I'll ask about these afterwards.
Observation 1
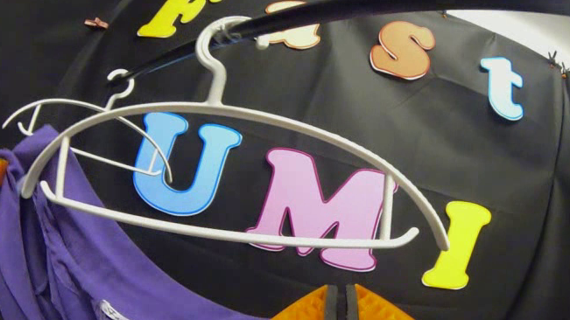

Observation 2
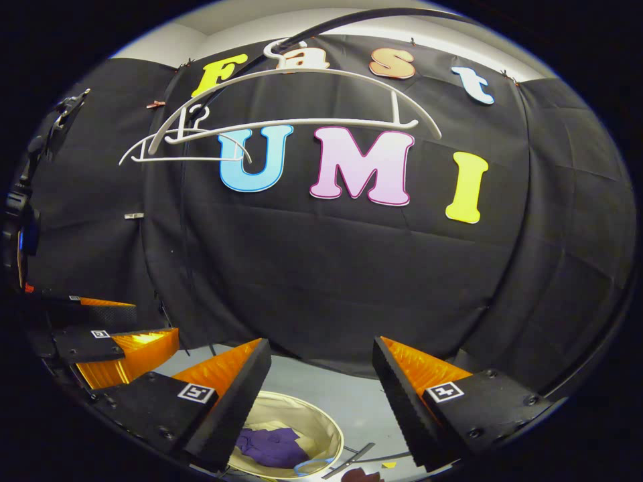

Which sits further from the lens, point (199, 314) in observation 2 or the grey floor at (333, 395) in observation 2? Point (199, 314) in observation 2
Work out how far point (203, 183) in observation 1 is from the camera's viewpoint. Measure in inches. 25.4 in
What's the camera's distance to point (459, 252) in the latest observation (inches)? 25.7 in
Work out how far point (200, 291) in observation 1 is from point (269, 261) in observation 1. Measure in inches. 8.0 in
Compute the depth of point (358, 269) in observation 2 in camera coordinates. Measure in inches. 28.1 in
